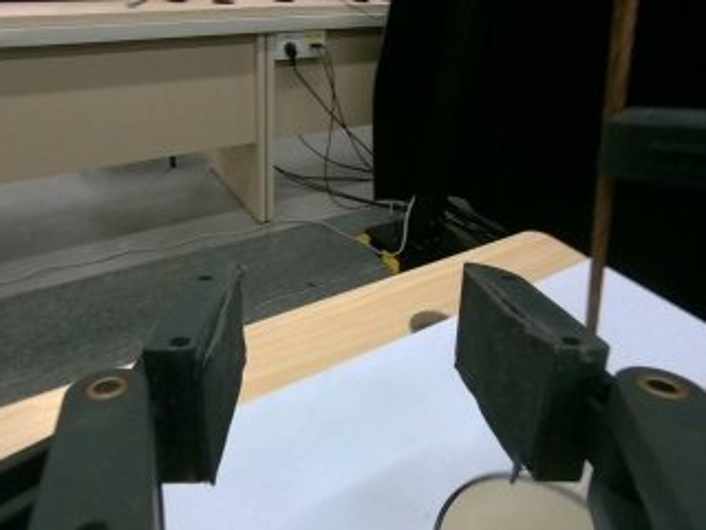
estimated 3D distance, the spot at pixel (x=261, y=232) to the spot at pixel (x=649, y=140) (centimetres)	163
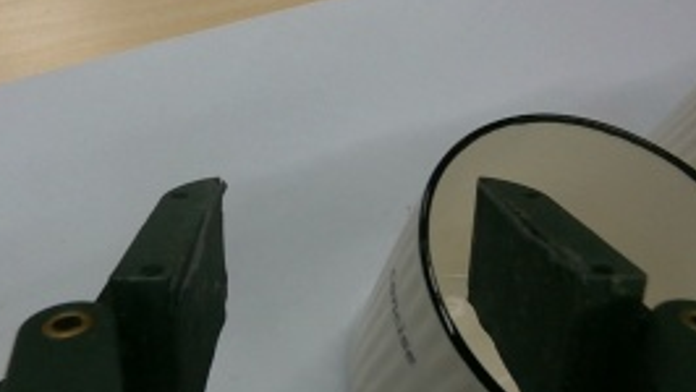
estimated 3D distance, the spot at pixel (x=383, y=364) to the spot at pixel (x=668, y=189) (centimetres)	9
